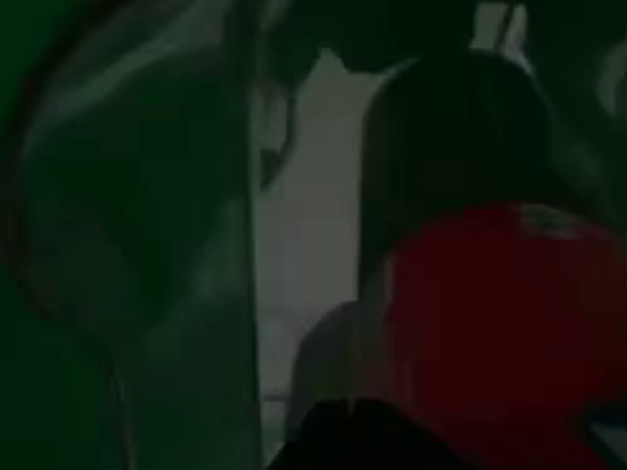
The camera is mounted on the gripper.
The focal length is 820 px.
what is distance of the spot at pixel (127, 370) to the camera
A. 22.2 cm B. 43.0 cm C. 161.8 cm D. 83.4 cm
A. 22.2 cm
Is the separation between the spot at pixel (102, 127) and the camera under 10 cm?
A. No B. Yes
A. No
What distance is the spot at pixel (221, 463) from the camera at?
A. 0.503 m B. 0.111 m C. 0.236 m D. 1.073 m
C. 0.236 m
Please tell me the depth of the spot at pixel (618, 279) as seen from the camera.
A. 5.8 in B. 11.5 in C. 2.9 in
A. 5.8 in
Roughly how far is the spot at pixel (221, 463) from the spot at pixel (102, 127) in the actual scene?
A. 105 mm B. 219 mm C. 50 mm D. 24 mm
A. 105 mm
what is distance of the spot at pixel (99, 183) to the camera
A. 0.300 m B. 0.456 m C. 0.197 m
C. 0.197 m
